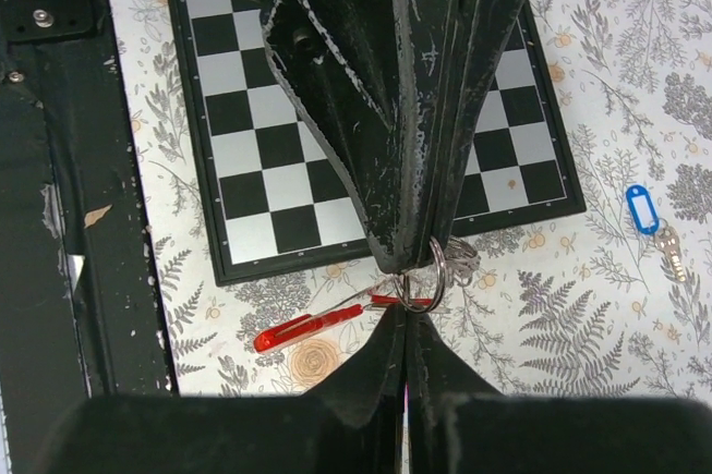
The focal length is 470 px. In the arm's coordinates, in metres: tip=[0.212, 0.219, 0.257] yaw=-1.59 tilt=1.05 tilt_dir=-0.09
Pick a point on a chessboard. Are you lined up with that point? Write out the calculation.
Chessboard: pixel (284, 226)
Going straight down, the gripper lands at: (374, 327)
Offset right in the image: about -0.075 m
Offset up in the image: about 0.081 m
Image right, in the arm's axes = (cos(yaw), sin(yaw)) = (cos(-1.59), sin(-1.59)) = (-0.019, -1.000)
Image up, in the arm's axes = (-sin(yaw), cos(yaw)) = (1.000, -0.019)
Move = offset right * image right + offset up * image up = -0.075 * (-0.019, -1.000) + 0.081 * (1.000, -0.019) = (0.082, 0.073) m
New position = tip + move = (0.212, 0.219) + (0.082, 0.073) = (0.294, 0.292) m
Length of the move = sqrt(0.082^2 + 0.073^2) = 0.110 m
Lined up (within 0.02 m)? 0.110 >= 0.02, so no
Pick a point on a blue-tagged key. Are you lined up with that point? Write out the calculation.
Blue-tagged key: pixel (647, 220)
Going straight down, the gripper lands at: (374, 327)
Offset right in the image: about 0.253 m
Offset up in the image: about 0.098 m
Image right, in the arm's axes = (cos(yaw), sin(yaw)) = (cos(-1.59), sin(-1.59)) = (-0.019, -1.000)
Image up, in the arm's axes = (-sin(yaw), cos(yaw)) = (1.000, -0.019)
Move = offset right * image right + offset up * image up = 0.253 * (-0.019, -1.000) + 0.098 * (1.000, -0.019) = (0.093, -0.255) m
New position = tip + move = (0.212, 0.219) + (0.093, -0.255) = (0.305, -0.036) m
Length of the move = sqrt(0.093^2 + (-0.255)^2) = 0.271 m
Lined up (within 0.02 m)? 0.271 >= 0.02, so no
